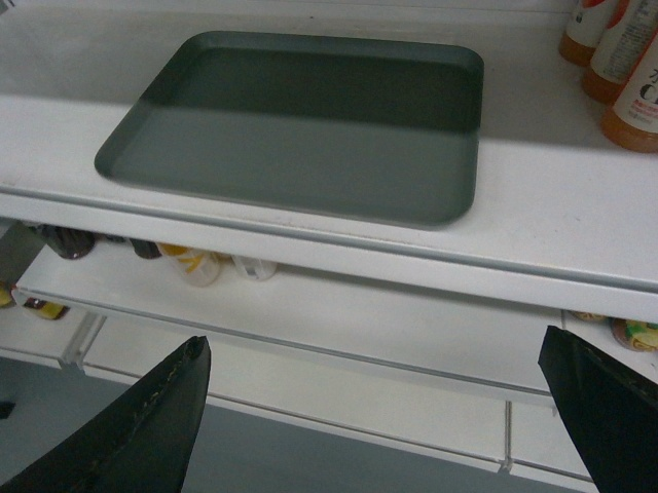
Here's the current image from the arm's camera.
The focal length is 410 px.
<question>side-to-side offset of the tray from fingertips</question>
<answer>Left: 5mm</answer>
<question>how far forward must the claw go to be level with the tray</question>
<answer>331mm</answer>
